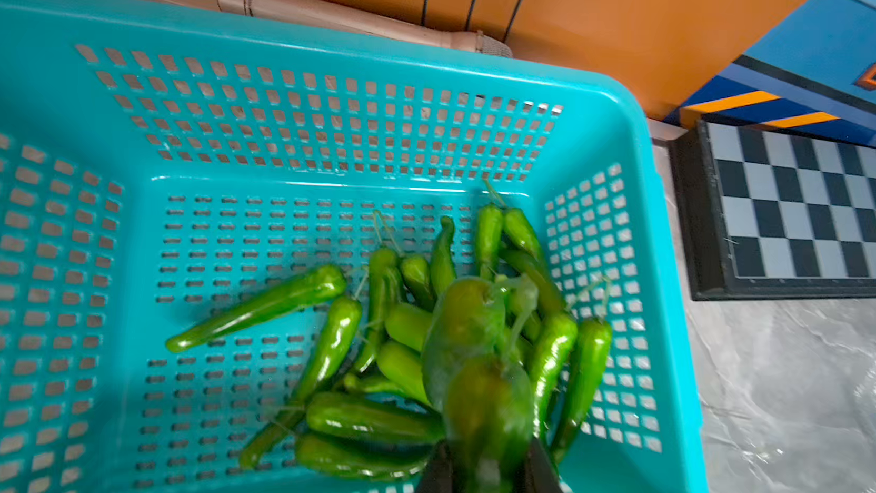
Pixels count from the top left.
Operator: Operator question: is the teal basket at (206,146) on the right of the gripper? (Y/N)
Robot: N
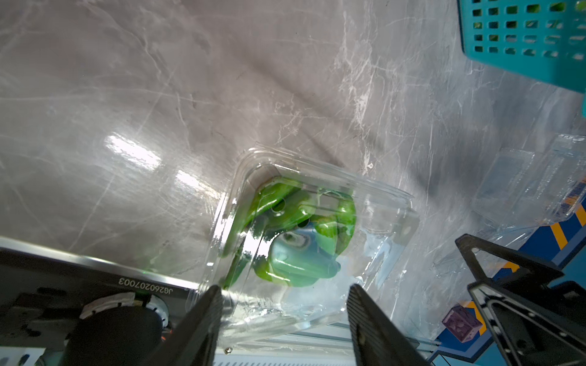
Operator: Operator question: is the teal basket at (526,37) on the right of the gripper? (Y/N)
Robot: Y
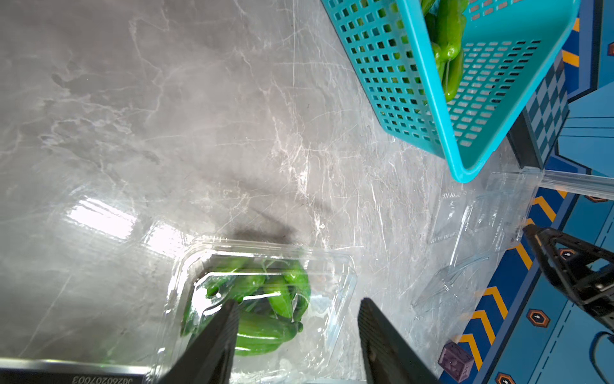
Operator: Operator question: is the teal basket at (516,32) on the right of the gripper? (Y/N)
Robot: Y
